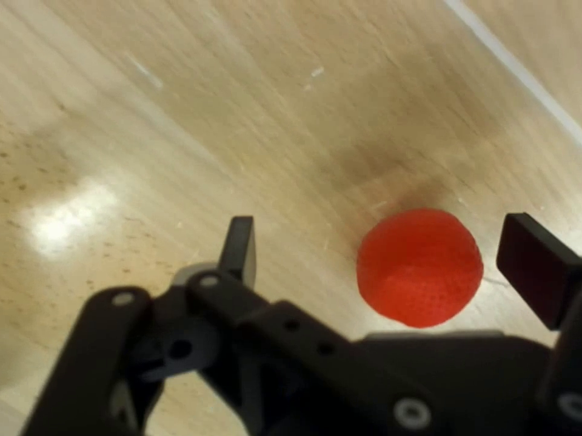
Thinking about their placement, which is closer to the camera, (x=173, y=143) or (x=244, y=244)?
(x=244, y=244)

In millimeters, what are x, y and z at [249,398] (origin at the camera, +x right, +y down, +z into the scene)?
(-9, 40, 97)

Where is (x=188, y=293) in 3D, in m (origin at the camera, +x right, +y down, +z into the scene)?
(-0.025, 0.018, 0.108)

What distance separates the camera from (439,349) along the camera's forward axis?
0.089m

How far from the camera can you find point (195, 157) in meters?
0.178

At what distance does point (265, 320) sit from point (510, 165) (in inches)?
4.95

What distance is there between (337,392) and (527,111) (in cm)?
13.8

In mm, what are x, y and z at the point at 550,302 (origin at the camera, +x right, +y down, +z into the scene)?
(74, 24, 124)

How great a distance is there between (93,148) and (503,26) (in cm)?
16.1

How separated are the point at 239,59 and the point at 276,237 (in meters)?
0.070

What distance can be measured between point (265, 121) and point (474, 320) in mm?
123

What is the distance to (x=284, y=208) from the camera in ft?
0.589

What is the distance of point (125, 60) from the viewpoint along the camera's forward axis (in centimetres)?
17.0

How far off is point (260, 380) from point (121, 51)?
0.136 metres

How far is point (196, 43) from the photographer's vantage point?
16.6 cm

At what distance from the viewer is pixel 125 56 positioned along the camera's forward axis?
0.170 m

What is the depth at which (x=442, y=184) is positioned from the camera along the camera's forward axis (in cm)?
17.1

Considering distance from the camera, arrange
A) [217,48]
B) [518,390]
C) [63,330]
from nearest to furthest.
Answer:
[518,390] → [217,48] → [63,330]

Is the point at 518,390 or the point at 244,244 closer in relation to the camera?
the point at 518,390

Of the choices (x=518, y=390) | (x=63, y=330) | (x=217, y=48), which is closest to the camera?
(x=518, y=390)

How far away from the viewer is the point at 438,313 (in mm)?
155

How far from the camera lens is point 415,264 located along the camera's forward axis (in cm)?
15.0

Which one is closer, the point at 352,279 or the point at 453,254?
the point at 453,254
